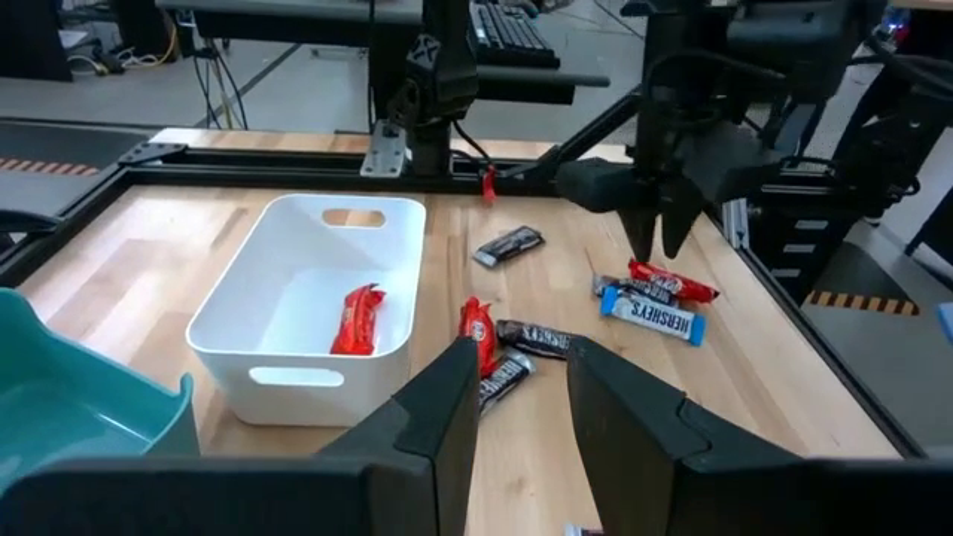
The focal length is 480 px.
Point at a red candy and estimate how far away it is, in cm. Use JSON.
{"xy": [687, 289], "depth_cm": 45.9}
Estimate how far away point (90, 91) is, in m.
3.126
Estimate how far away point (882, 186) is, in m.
0.651
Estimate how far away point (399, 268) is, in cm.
46.5
